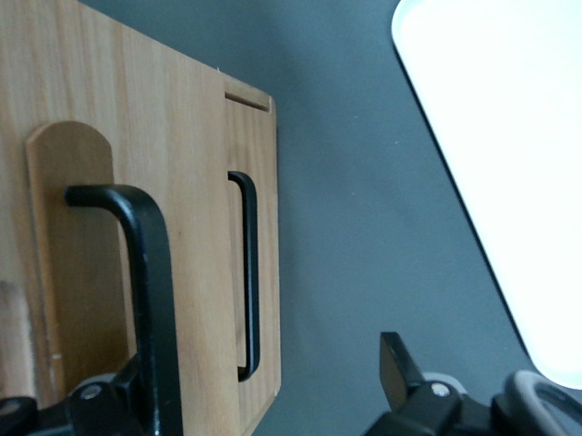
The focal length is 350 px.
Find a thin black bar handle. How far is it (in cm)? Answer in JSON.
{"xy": [239, 177], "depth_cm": 26.2}
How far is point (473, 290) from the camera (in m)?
0.34
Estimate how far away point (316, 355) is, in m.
0.41
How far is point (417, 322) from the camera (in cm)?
36.2
